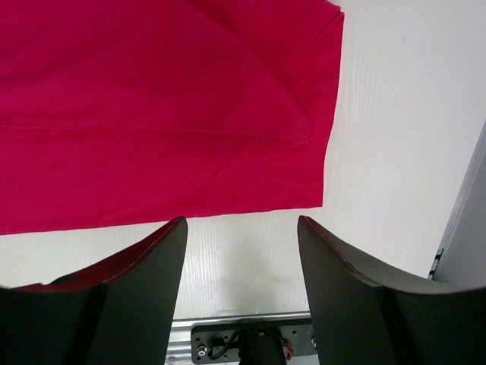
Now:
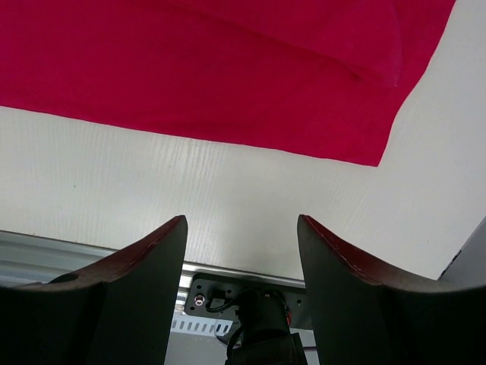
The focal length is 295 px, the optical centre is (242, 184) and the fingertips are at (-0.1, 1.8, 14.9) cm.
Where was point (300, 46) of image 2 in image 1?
[214, 133]
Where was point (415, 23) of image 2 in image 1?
[310, 86]
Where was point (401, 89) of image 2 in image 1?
[319, 139]
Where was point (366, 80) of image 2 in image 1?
[281, 145]
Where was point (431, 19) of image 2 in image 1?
[323, 79]
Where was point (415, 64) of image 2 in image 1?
[322, 117]
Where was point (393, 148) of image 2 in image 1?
[331, 189]
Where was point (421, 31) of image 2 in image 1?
[317, 91]
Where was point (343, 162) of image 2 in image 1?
[290, 209]
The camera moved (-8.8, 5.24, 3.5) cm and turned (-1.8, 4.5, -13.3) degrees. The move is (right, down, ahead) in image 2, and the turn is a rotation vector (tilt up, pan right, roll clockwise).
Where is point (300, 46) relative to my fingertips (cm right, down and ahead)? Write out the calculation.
Match in image 1: (214, 133)
Lens distortion: small
Corrected for the turn = (214, 133) rotated by (1.8, -4.5, 13.3) degrees = (204, 115)
Parallax in x = 204 - 300 = -96 px
Pixels from centre = 204 - 242 = -38 px
Depth = (focal length * move right - pixels from centre * move ahead) / parallax = (295 * (-8.8) - (-38) * 3.5) / (-96) = (-2596 - (-133)) / (-96) = -2463 / (-96) = 25.7 cm
Right of the camera = (x - centre x) * depth / focal length = (300 - 242) * 25.7 / 295 = 5.1 cm
Down from the camera = (y - centre y) * depth / focal length = (46 - 184) * 25.7 / 295 = -12.0 cm
From the fingertips = (right, down, depth) - fingertips = (5.1, -12.0, 25.7) - (-0.1, 1.8, 14.9) = (5.2, -13.8, 10.8) cm
Between the fingers? no
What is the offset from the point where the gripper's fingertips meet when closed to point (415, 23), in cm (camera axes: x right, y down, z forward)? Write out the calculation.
Match in image 1: (310, 86)
Lens distortion: small
Corrected for the turn = (310, 86) rotated by (1.8, -4.5, 13.3) degrees = (308, 93)
Parallax in x = 308 - 415 = -107 px
Pixels from centre = 308 - 242 = 66 px
Depth = (focal length * move right - pixels from centre * move ahead) / parallax = (295 * (-8.8) - 66 * 3.5) / (-107) = (-2596 - 231) / (-107) = -2827 / (-107) = 26.4 cm
Right of the camera: about 15.8 cm
Down from the camera: about -14.5 cm
From the fingertips = (right, down, depth) - fingertips = (15.8, -14.5, 26.4) - (-0.1, 1.8, 14.9) = (15.9, -16.3, 11.5) cm
Between the fingers? no
